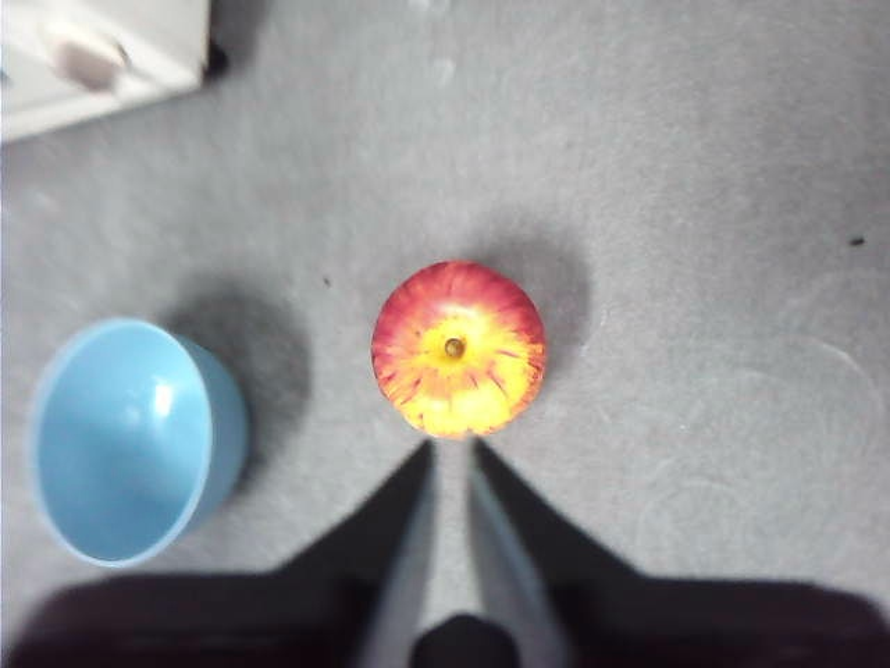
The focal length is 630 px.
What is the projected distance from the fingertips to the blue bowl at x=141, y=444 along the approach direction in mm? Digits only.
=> 213
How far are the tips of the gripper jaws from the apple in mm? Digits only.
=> 119
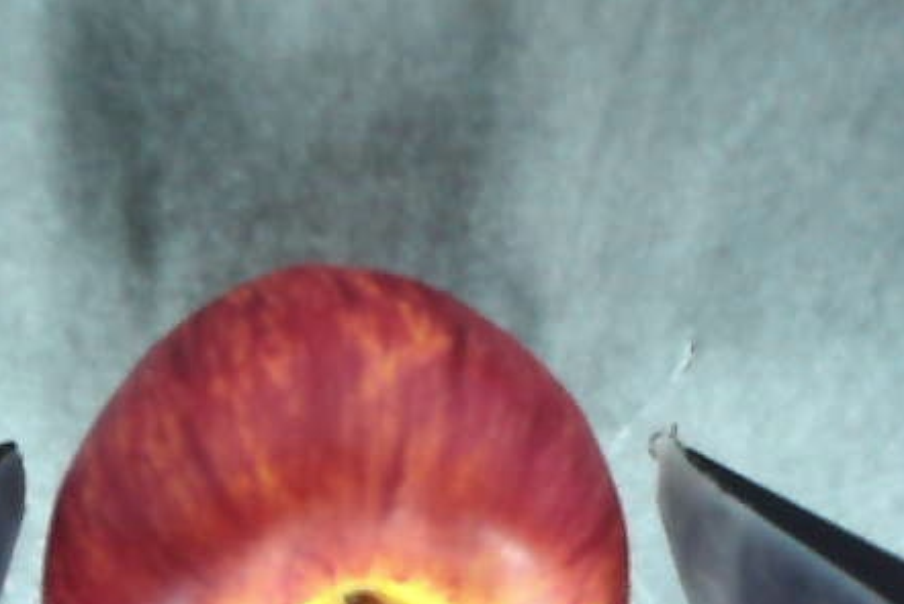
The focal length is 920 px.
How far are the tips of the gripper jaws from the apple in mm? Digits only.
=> 40
